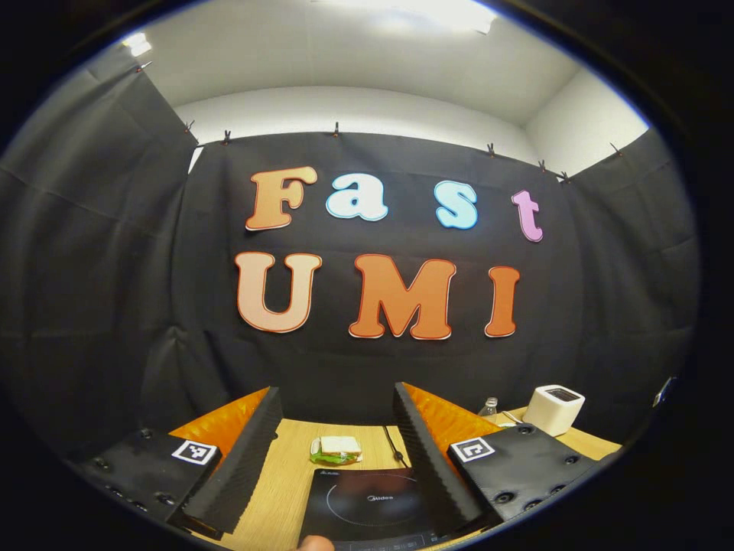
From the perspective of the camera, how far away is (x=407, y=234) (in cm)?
84.6

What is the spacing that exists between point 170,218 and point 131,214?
0.731 ft

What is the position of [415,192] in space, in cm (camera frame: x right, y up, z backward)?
(19.6, 36.1, -88.5)

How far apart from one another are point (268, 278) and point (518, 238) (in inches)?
39.44

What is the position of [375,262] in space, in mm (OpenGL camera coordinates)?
(27, 50, -803)

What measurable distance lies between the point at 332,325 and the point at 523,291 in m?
0.762

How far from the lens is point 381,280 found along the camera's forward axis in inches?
31.31

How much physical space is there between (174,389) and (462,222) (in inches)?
53.53

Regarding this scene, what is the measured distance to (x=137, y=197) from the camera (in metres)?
0.549

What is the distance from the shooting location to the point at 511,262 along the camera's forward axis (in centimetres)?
85.8

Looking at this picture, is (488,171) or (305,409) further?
(488,171)

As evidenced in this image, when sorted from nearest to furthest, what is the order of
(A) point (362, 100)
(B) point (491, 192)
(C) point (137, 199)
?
(C) point (137, 199) < (B) point (491, 192) < (A) point (362, 100)

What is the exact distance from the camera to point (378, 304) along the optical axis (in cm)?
78.3

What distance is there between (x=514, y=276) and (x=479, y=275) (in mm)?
179

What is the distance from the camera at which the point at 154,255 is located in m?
0.666

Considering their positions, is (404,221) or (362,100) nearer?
(404,221)

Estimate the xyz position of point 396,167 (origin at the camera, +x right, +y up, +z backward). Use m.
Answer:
(0.133, 0.494, -0.904)

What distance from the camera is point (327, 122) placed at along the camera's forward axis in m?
1.041

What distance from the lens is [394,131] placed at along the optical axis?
107.5 centimetres

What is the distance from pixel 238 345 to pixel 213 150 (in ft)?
3.363

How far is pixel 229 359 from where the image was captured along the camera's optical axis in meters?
0.731

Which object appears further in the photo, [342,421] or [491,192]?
[491,192]

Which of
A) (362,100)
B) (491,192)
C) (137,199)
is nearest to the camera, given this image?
(137,199)
